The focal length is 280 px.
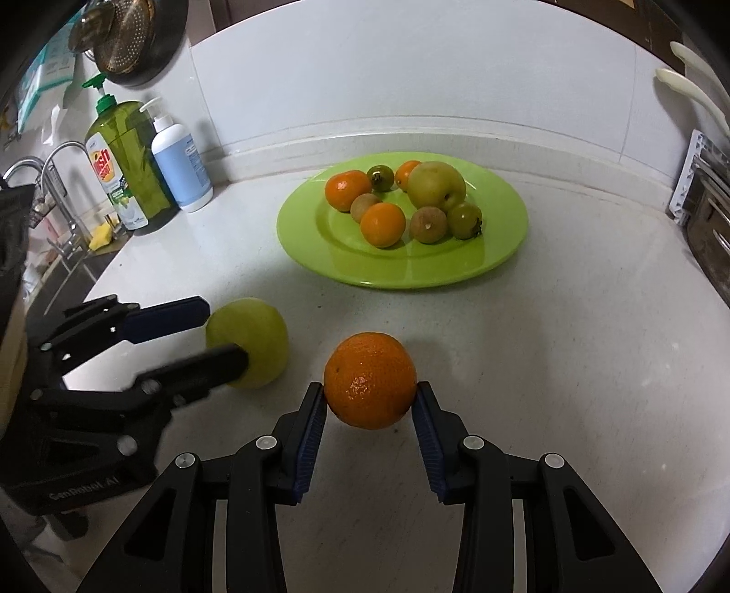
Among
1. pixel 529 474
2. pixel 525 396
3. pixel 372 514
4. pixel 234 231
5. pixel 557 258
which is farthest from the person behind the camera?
pixel 234 231

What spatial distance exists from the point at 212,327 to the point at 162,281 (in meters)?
0.187

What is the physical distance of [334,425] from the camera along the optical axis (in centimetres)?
14.0

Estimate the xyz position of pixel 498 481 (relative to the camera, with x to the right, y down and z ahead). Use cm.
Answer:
(3.5, 4.5, 6.0)

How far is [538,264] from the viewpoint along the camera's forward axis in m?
0.193

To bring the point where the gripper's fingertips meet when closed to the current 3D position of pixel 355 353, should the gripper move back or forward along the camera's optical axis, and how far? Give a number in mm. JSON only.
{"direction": "back", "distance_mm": 19}

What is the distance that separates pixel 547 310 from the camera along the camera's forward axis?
16.6 centimetres

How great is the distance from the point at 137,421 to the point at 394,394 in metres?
0.098

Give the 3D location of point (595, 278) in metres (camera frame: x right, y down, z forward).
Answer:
(0.189, -0.030, 0.177)

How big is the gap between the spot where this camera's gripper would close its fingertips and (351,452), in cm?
3.5

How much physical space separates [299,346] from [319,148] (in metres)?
0.282

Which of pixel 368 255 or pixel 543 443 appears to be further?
pixel 368 255

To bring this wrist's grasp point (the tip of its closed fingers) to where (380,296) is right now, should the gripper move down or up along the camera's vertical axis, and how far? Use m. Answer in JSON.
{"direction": "up", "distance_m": 0.048}

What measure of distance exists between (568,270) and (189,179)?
0.453m

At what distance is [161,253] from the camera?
0.283m

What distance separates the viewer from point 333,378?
0.358 ft

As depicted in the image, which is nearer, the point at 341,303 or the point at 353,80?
the point at 341,303

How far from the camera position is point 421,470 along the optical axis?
0.395 ft

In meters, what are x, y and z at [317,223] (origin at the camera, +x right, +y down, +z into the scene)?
(-0.045, -0.080, 0.238)

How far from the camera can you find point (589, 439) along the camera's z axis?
11.0cm

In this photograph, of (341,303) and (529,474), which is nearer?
(529,474)

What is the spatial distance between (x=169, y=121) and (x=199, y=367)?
0.369 meters

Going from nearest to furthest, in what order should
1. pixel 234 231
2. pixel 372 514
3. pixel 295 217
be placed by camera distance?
pixel 372 514, pixel 295 217, pixel 234 231

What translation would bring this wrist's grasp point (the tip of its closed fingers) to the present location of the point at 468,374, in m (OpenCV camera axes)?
(0.055, -0.003, 0.019)

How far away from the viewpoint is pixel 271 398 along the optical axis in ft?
0.502

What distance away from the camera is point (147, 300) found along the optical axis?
22.9 cm

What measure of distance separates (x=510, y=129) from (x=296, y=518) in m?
0.419
